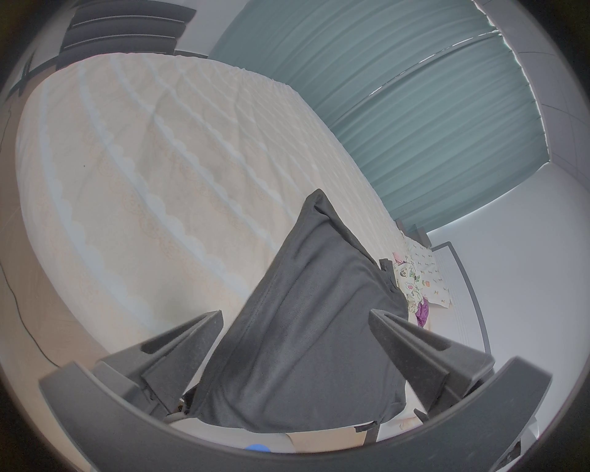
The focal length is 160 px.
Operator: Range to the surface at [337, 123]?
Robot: 126.7 centimetres.
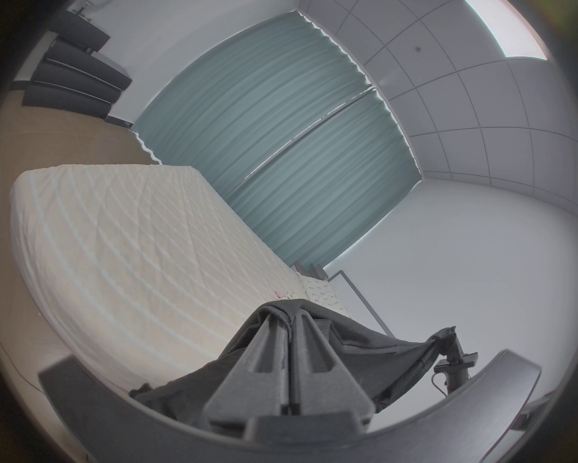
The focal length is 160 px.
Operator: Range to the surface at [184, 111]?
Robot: 136.6 centimetres.
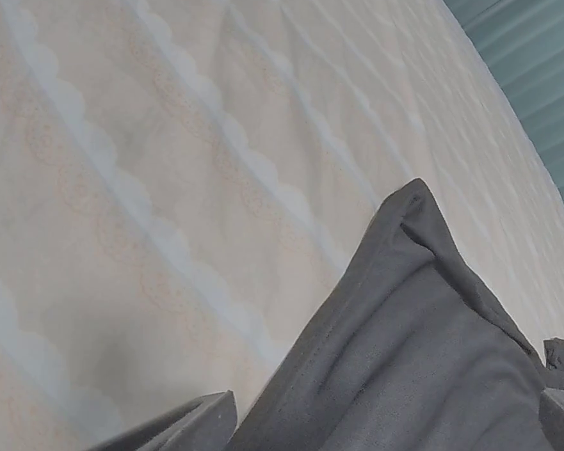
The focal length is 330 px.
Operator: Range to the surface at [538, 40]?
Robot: 100.1 centimetres.
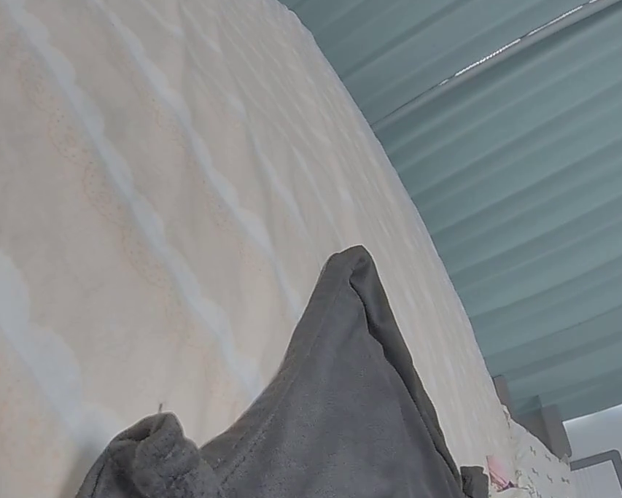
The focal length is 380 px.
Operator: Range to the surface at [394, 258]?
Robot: 56.3 centimetres.
